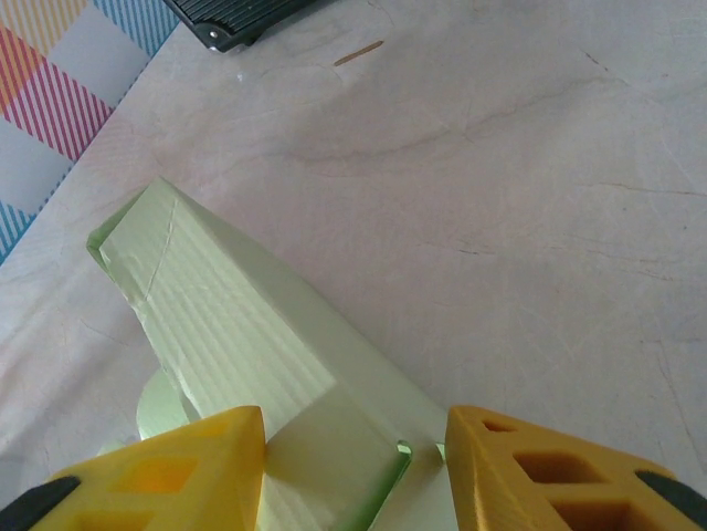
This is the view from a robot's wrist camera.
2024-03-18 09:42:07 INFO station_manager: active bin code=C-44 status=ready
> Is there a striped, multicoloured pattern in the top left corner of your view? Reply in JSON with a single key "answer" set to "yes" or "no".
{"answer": "yes"}
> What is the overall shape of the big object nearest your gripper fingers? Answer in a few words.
Long and boxy
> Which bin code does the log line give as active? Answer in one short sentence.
The active bin code is C-44.
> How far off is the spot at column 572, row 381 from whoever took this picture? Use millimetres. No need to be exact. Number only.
158
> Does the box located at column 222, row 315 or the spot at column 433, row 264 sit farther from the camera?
spot at column 433, row 264
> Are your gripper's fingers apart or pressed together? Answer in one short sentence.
My gripper's fingers are apart.
